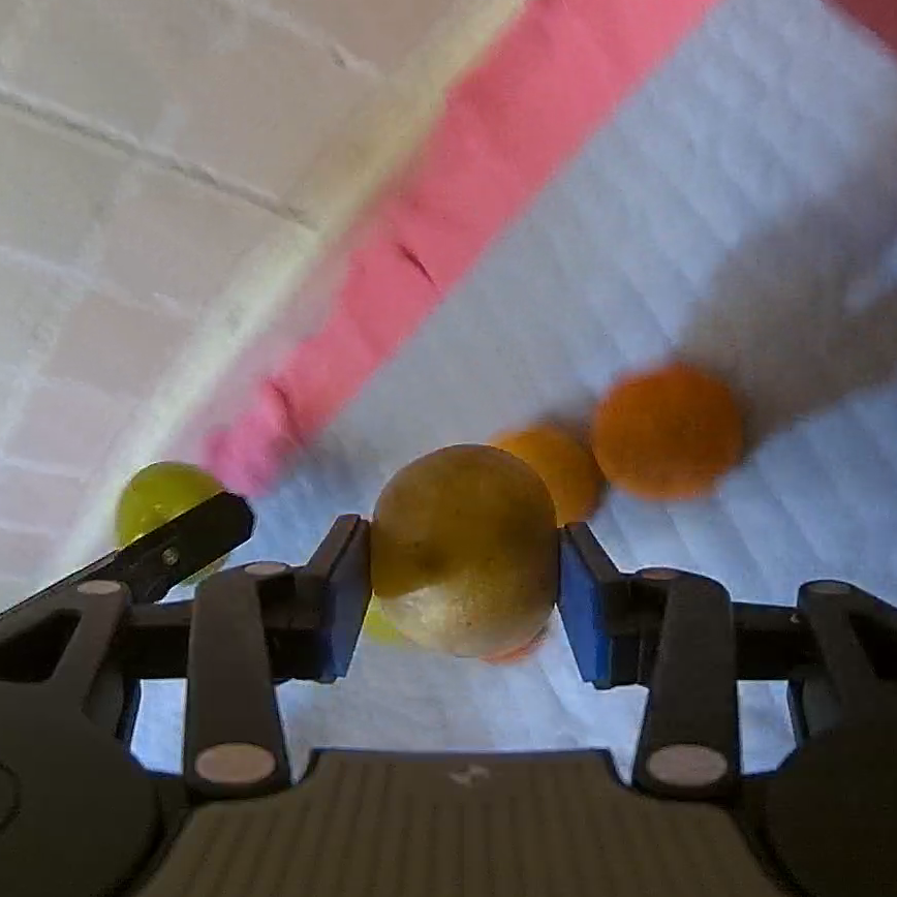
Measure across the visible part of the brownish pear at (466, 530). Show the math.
Actual span: about 4.0 cm
Opposite edges: (457, 655), (473, 445)
Span in the image = sqrt((473 - 457)^2 + (655 - 445)^2) = 211 px
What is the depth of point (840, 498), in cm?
18.4
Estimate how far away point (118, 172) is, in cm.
29.4
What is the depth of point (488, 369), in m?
0.279
